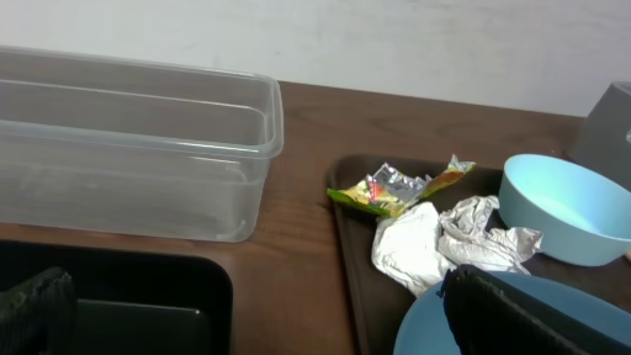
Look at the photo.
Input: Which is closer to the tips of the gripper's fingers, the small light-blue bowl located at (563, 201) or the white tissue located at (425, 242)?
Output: white tissue
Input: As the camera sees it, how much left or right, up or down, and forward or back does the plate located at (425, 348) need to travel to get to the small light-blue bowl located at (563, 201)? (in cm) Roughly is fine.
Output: right 21, up 6, forward 17
